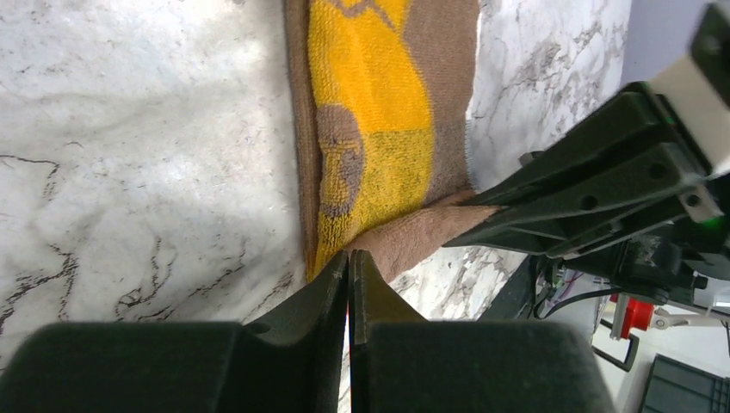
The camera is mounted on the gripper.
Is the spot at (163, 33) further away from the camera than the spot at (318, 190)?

no

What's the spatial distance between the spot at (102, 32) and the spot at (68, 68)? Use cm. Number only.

1.3

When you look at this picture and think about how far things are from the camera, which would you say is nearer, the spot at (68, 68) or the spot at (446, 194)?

spot at (68, 68)

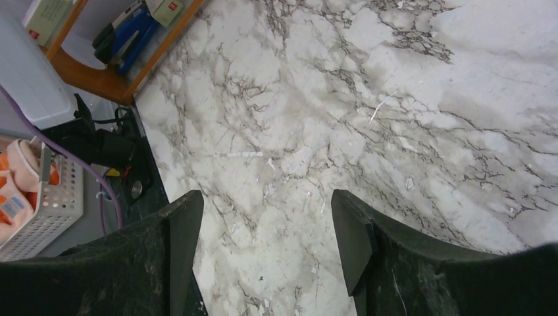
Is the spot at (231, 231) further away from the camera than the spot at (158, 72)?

no

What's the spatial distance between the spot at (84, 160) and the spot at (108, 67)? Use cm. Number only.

25.6

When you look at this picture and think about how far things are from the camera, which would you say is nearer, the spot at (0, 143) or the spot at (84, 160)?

spot at (84, 160)

